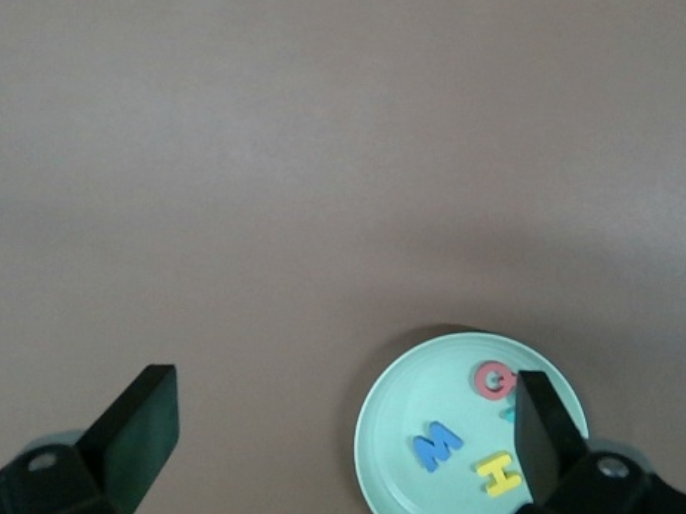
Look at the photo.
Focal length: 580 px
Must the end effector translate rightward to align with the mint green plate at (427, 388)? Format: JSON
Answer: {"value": true}
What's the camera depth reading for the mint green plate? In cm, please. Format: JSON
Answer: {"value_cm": 50.6}
